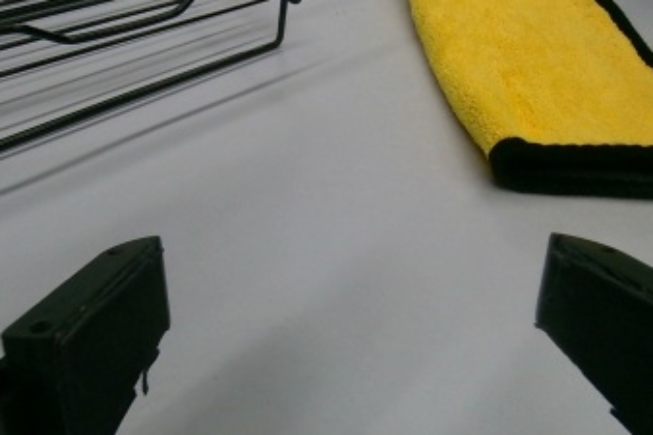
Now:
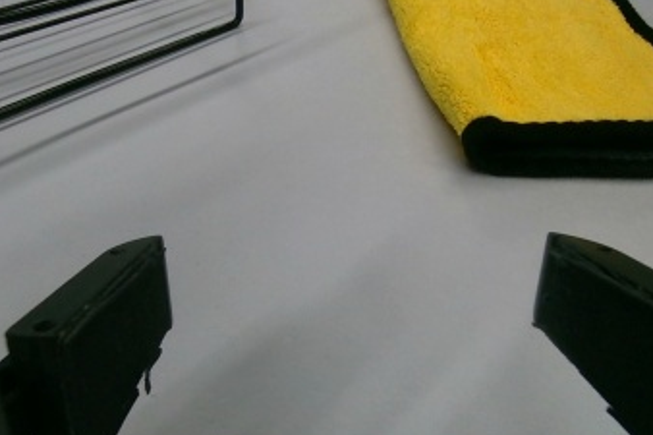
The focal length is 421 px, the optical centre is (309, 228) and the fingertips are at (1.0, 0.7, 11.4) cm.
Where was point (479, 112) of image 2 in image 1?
[506, 133]
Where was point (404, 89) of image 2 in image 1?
[433, 110]
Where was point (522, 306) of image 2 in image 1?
[527, 310]
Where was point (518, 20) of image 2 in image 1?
[538, 50]
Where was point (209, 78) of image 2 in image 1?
[252, 94]
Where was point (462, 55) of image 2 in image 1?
[488, 80]
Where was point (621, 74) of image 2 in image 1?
[634, 103]
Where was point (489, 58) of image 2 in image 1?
[512, 85]
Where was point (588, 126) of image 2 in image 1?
[605, 150]
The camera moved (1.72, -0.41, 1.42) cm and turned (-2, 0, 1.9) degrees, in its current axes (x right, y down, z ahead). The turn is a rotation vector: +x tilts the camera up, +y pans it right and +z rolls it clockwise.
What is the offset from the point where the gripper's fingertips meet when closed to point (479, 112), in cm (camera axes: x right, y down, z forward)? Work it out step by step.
In image 1: (506, 133)
Lens distortion: small
Corrected for the turn = (506, 133) rotated by (2, 0, -1.9) degrees = (504, 111)
Shift in x = 504 − 479 = 25 px
Pixels from centre = 504 − 309 = 195 px
Depth = (focal length × move right − pixels from centre × move ahead) ÷ shift = (421 × 1.72 − 195 × 1.42) ÷ 25 = (724.12 − 276.9) ÷ 25 = 447.22 ÷ 25 = 17.9 cm
Right of the camera = (x − centre x) × depth ÷ focal length = (479 − 309) × 17.9 ÷ 421 = 7.2 cm
Down from the camera = (y − centre y) × depth ÷ focal length = (112 − 228) × 17.9 ÷ 421 = -4.9 cm
From the fingertips = (right, down, depth) − fingertips = (7.2, -4.9, 17.9) − (1.0, 0.7, 11.4) = (6.2, -5.6, 6.5) cm
If I closed now, would that point be between the fingertips? no
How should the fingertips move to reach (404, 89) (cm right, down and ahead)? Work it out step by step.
In image 1: (433, 110)
Lens distortion: small
Corrected for the turn = (433, 110) rotated by (2, 0, -1.9) degrees = (430, 90)
Shift in x = 430 − 404 = 26 px
Pixels from centre = 430 − 309 = 121 px
Depth = (focal length × move right − pixels from centre × move ahead) ÷ shift = (421 × 1.72 − 121 × 1.42) ÷ 26 = (724.12 − 171.82) ÷ 26 = 552.3 ÷ 26 = 21.2 cm
Right of the camera = (x − centre x) × depth ÷ focal length = (404 − 309) × 21.2 ÷ 421 = 4.8 cm
Down from the camera = (y − centre y) × depth ÷ focal length = (89 − 228) × 21.2 ÷ 421 = -7.0 cm
From the fingertips = (right, down, depth) − fingertips = (4.8, -7.0, 21.2) − (1.0, 0.7, 11.4) = (3.8, -7.7, 9.8) cm
If I closed now, would that point be between the fingertips? no
